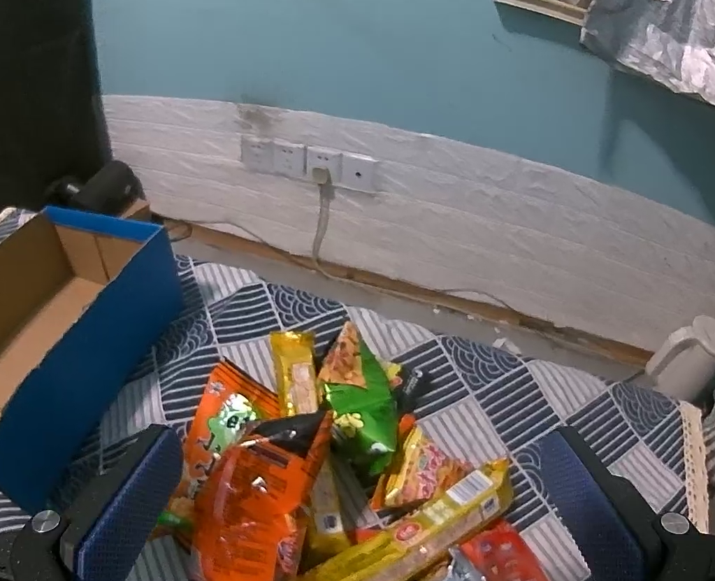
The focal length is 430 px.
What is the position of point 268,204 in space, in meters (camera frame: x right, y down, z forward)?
(-0.223, -0.217, 1.057)

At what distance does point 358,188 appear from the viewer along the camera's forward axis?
944 mm

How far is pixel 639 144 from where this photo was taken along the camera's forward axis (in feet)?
2.14

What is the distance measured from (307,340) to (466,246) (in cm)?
61.5

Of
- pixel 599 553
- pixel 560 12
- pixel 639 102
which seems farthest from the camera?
pixel 639 102

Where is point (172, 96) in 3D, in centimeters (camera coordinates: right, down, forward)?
(-46.7, -49.5, 94.1)

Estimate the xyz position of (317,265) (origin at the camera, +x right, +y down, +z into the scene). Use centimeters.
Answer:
(-10.3, -6.5, 110.9)

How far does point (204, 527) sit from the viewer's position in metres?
0.23

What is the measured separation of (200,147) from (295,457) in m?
0.96

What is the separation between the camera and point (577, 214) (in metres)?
0.80

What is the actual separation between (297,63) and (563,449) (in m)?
0.89

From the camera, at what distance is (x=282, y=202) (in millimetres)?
1039

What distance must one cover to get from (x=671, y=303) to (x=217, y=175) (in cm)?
116.6

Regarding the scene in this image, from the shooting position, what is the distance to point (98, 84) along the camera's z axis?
0.97m

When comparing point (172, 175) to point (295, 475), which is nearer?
point (295, 475)

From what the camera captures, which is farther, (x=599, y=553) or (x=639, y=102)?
(x=639, y=102)

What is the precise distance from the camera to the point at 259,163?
3.247ft

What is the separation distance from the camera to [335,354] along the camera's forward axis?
1.164 ft

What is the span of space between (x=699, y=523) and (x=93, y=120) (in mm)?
1513

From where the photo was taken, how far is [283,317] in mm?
468

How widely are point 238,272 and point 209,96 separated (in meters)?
0.63

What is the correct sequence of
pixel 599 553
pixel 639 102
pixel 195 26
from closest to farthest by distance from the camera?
pixel 599 553, pixel 639 102, pixel 195 26

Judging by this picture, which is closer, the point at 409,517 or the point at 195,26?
the point at 409,517
